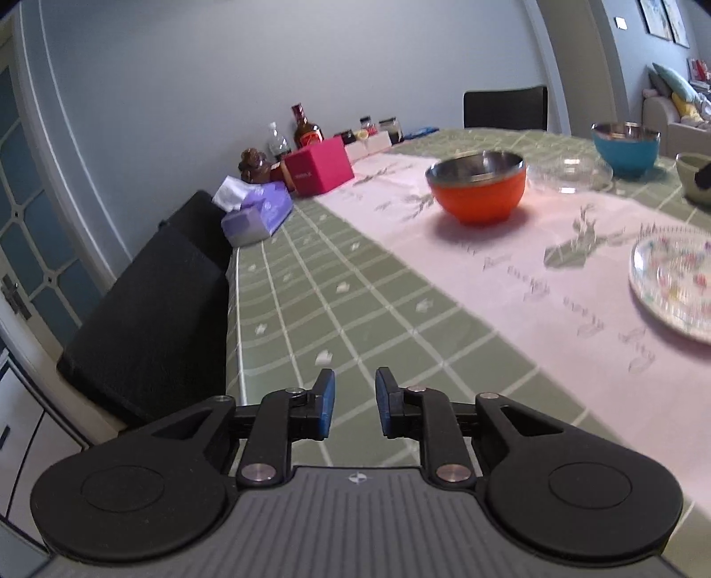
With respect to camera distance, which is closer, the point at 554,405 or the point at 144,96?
the point at 554,405

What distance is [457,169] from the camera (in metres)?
0.410

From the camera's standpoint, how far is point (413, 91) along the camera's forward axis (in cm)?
108.3

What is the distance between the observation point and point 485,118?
0.915 m

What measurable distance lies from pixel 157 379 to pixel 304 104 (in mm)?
1061

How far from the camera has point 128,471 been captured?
50 millimetres

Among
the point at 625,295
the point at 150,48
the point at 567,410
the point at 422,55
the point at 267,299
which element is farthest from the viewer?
the point at 422,55

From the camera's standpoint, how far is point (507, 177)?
1.037 feet

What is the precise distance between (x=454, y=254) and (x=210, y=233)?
20.18 inches

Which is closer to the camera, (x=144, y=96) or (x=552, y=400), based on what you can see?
(x=552, y=400)

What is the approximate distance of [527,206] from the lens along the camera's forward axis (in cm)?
38.5

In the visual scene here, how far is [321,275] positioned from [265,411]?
1.075 ft

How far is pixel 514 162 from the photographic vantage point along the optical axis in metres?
0.360

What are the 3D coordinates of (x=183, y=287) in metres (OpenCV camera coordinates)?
(-0.235, -0.013, 0.408)

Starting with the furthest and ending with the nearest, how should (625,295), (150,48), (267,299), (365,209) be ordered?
(150,48) → (365,209) → (267,299) → (625,295)

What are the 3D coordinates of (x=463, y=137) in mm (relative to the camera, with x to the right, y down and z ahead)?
(317, -476, 872)

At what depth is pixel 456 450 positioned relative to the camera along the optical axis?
68 mm

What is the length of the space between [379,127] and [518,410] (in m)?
1.170

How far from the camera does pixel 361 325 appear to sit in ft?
0.983

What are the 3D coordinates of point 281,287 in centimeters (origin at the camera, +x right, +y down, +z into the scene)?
(-9.6, -1.2, 41.8)

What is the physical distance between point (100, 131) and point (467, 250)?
122.5cm

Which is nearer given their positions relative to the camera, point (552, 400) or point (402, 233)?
point (552, 400)

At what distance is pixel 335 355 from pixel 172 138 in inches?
41.07
